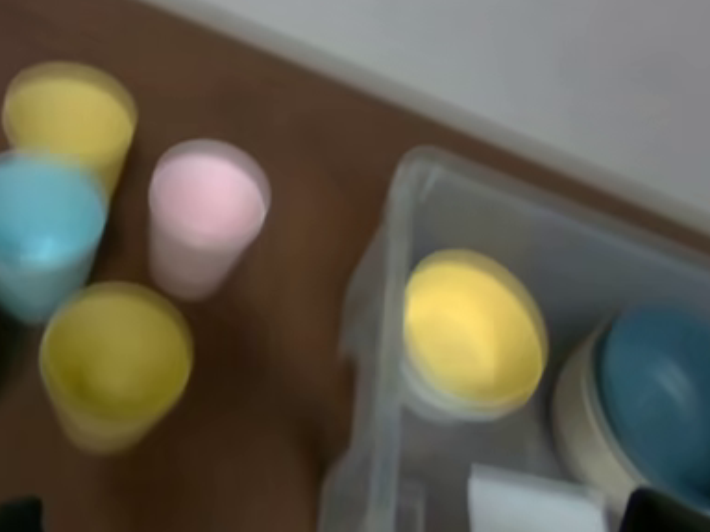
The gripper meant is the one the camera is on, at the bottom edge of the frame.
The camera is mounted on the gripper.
- measured fingertip distance to the pink cup at [211, 189]: 0.356 metres.
- gripper advance needed to reach the yellow bowl at [474, 333]: 0.364 metres.
- the yellow cup at [117, 344] side relative to gripper (left/right): Left.
